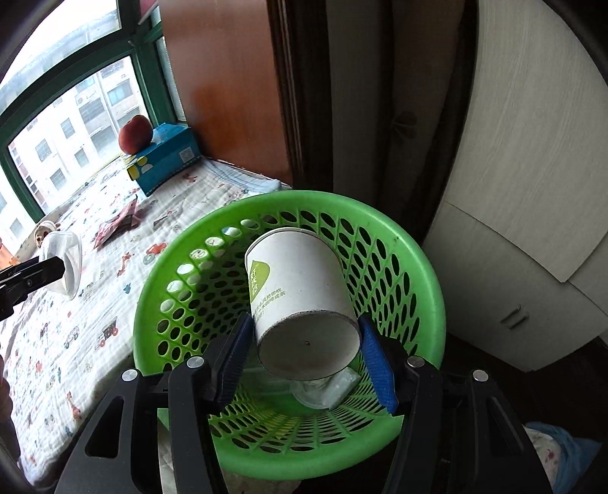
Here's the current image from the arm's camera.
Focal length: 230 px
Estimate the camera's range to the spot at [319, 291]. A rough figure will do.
0.11 meters
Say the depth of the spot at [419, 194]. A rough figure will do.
0.57 meters
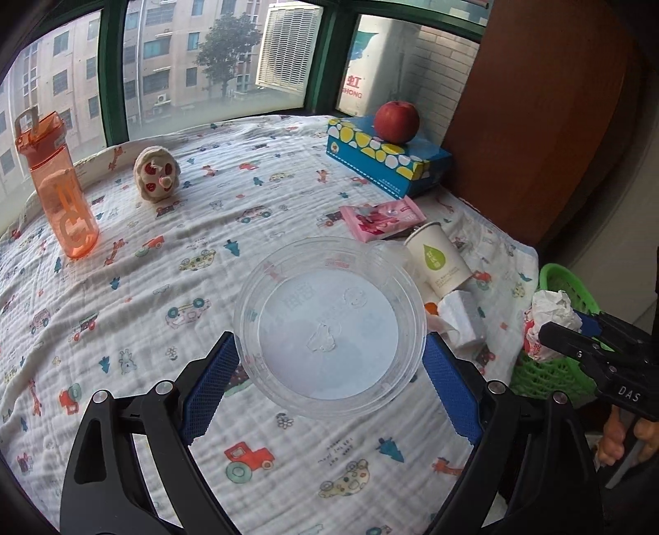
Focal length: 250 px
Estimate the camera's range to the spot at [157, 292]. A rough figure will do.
0.23 meters
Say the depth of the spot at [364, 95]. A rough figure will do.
0.85 meters
